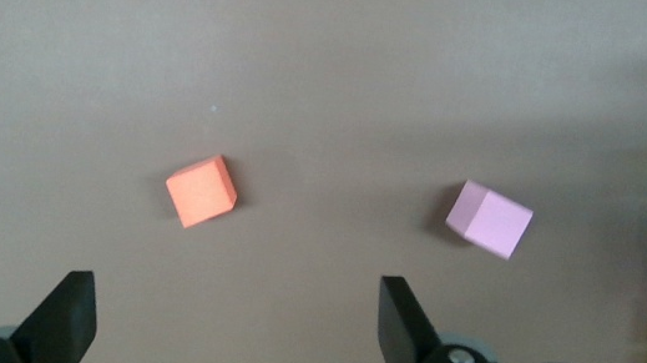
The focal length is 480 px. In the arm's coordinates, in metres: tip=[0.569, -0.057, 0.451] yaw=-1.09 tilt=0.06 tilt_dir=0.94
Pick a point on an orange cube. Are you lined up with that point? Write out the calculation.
Orange cube: pixel (202, 190)
Going straight down, the gripper lands at: (270, 152)
Gap right in the picture ≈ -0.078 m
Gap up in the picture ≈ -0.036 m
Picture right, in the arm's axes = (cos(yaw), sin(yaw)) = (cos(-1.09), sin(-1.09)) = (0.462, -0.887)
Picture up, in the arm's axes = (-sin(yaw), cos(yaw)) = (0.887, 0.462)
Move = gap right * picture right + gap up * picture up = -0.078 * (0.462, -0.887) + (-0.036) * (0.887, 0.462) = (-0.068, 0.053) m
Goal = tip + move = (0.569, -0.057) + (-0.068, 0.053) = (0.501, -0.004) m
Distance to move = sqrt((-0.068)^2 + 0.053^2) = 0.086 m
Lined up (within 0.02 m)? 0.086 >= 0.02, so no
